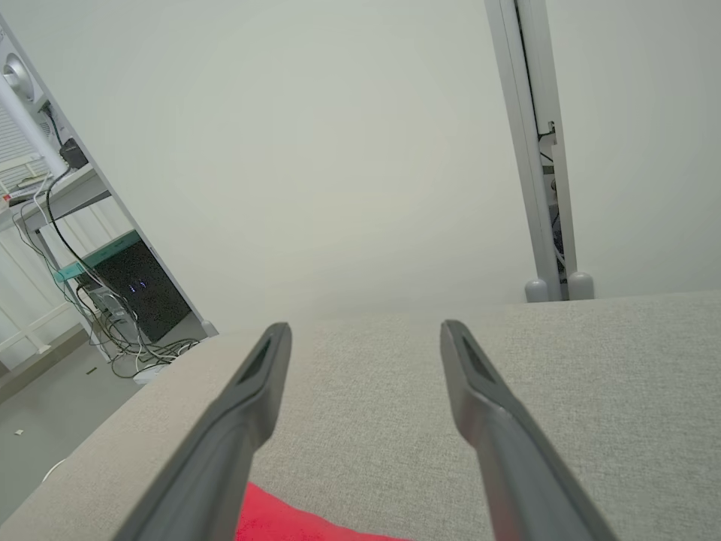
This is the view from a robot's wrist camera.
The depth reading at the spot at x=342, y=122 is 25.9 in.
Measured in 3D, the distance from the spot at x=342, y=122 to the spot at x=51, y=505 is 27.0 in.
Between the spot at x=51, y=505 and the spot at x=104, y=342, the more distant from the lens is the spot at x=104, y=342.
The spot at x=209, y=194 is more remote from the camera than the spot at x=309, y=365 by 16.1 in.
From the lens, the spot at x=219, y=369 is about 21.8 in away.
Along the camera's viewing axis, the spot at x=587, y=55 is 19.2 in out.
